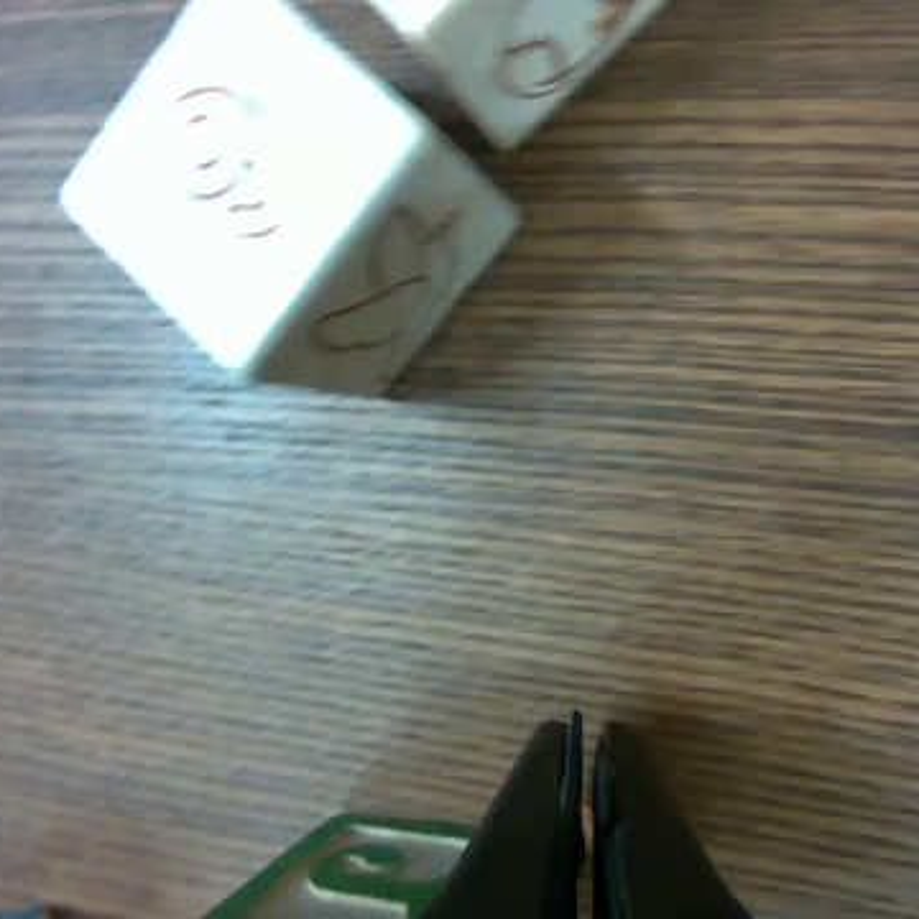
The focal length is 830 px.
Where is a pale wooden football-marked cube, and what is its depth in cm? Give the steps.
Pixel: (274, 192)
Edges: (178, 322), (383, 84)
Span in pixels = √((383 - 178)² + (322 - 84)²) = 314 px
True span ≈ 3.1 cm
Distance = focal length × true span / span in pixels = 830 × 3.1 / 314 = 8.2 cm
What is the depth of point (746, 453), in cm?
10.1
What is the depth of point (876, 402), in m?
0.097
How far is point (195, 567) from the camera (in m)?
0.118
